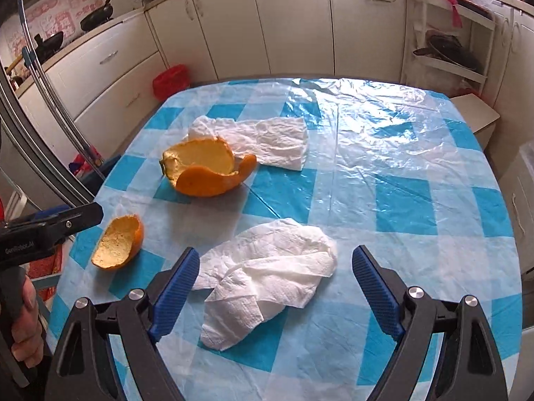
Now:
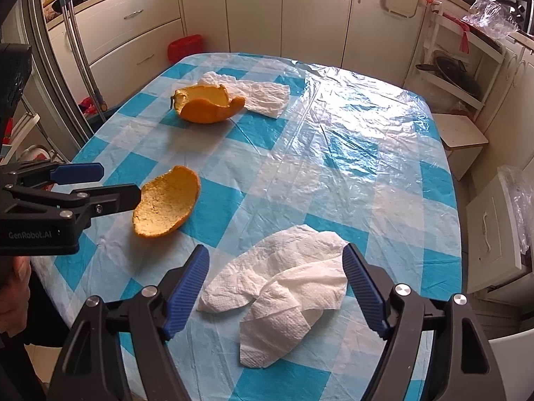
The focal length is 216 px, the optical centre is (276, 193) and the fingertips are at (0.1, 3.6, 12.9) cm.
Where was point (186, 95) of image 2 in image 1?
[178, 157]
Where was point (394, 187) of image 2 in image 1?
[455, 236]
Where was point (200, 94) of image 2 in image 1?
[195, 154]
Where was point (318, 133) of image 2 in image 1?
[358, 183]
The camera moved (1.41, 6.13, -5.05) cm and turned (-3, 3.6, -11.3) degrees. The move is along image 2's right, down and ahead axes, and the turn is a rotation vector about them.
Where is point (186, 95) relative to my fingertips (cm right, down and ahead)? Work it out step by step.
In image 1: (178, 157)
Lens distortion: too large to triangulate
Depth by eye ≈ 24.9 cm
Right of the camera ≈ -11.9 cm
Down from the camera ≈ -13.0 cm
Offset = (right, down, depth) - fingertips = (-11.9, -13.0, 24.9) - (0.1, 3.6, 12.9) = (-12.0, -16.6, 12.0) cm
If I closed now, would that point be between the fingertips? no
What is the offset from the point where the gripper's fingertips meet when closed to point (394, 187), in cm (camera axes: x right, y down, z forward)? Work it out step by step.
In image 1: (455, 236)
Lens distortion: too large to triangulate
Depth by eye ≈ 18.9 cm
Right of the camera ≈ 11.6 cm
Down from the camera ≈ -0.5 cm
Offset = (right, down, depth) - fingertips = (11.6, -0.5, 18.9) - (0.1, 3.6, 12.9) = (11.5, -4.1, 6.0) cm
If I closed now, would that point be between the fingertips? no
